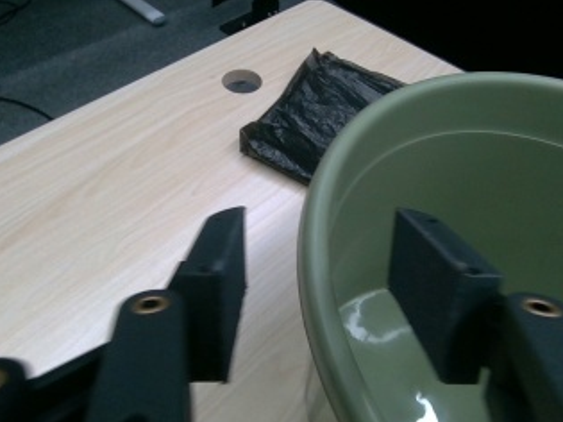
Of the spot at (445, 301) and the spot at (247, 394), the more remote from the camera is the spot at (247, 394).
Comparing the spot at (25, 97) and the spot at (172, 18), the smaller distance from the camera belongs to the spot at (25, 97).
Measured in 3D, the distance from the spot at (445, 301) to the spot at (115, 306) is 29 cm.
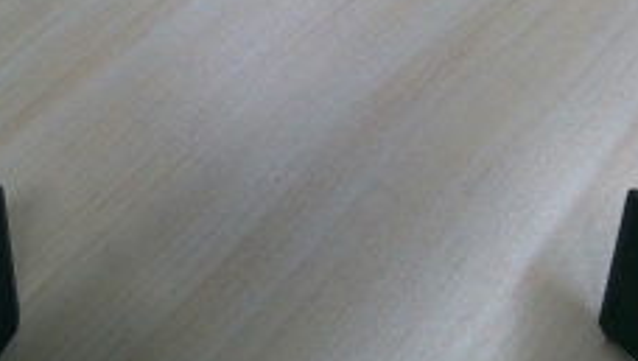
Measured in 3D, the distance from the spot at (306, 314) to the spot at (379, 132) is 4 cm.
